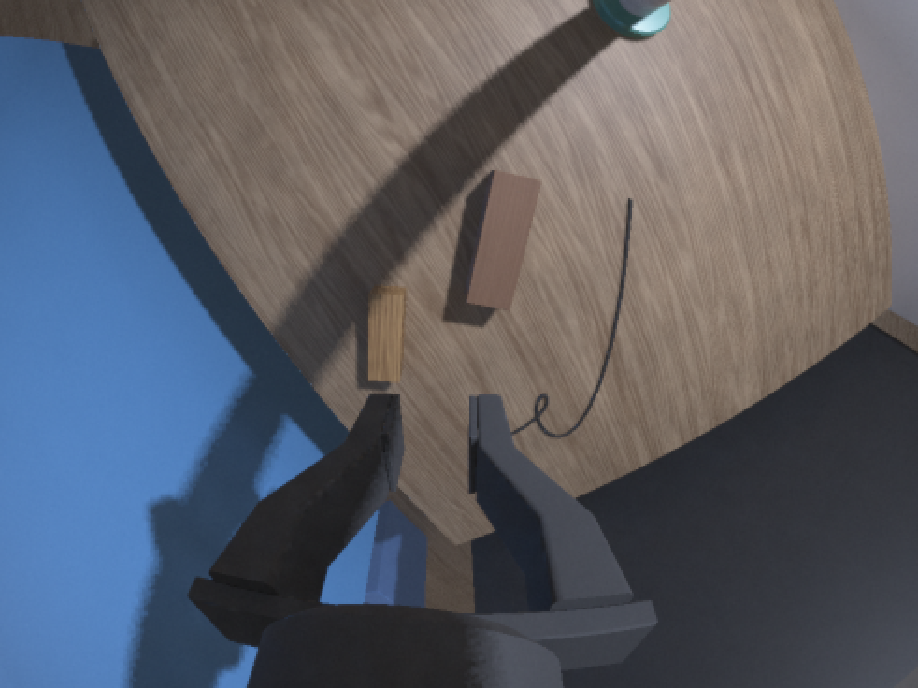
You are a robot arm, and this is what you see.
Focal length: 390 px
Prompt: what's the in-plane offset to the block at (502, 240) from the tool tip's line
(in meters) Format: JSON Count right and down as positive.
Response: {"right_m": 0.045, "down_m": -0.015}

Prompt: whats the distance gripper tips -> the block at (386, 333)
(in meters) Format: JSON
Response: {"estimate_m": 0.309}

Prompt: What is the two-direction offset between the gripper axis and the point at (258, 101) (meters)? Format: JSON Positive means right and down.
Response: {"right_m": -0.221, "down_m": -0.190}

